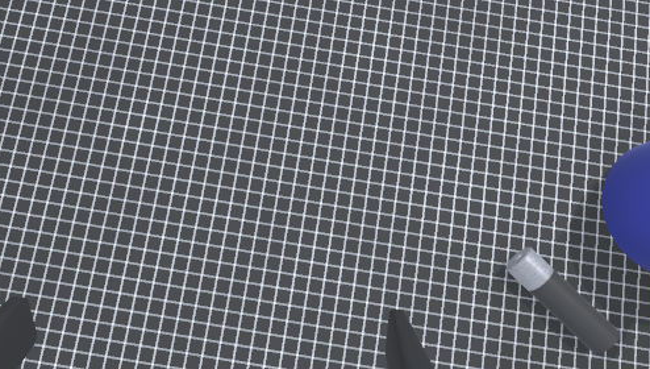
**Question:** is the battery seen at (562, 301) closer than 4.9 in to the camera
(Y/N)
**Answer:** N

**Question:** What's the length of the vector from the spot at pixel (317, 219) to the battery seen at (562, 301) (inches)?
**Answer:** 5.5 in

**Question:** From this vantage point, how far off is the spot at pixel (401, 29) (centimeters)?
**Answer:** 33.4 cm

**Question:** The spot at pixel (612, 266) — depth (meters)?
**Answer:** 0.319 m

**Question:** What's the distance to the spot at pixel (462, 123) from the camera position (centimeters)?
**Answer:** 32.6 cm

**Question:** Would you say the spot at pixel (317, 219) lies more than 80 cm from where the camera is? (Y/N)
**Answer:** N

